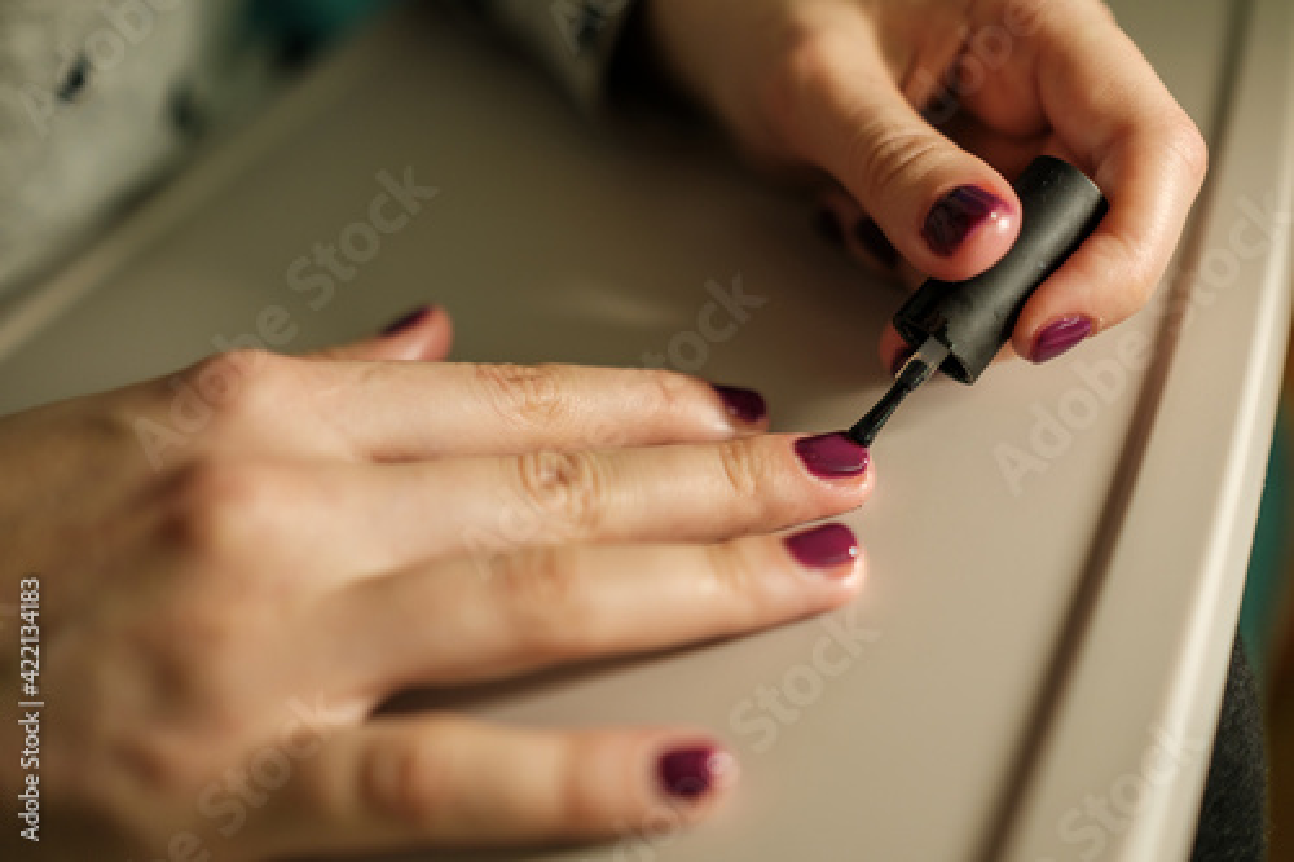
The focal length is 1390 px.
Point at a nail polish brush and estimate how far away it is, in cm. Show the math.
Location: (992, 291)
Edges: (857, 441), (1085, 177)
Span in the image = √((1085 − 857)² + (441 − 177)²) = 349 px
Actual span ≈ 5.4 cm
Depth = focal length × actual span ÷ span in the image = 1390 × 5.4 ÷ 349 = 21.5 cm
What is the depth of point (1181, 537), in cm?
20.1
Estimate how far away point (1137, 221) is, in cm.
21.7
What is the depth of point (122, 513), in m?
0.210
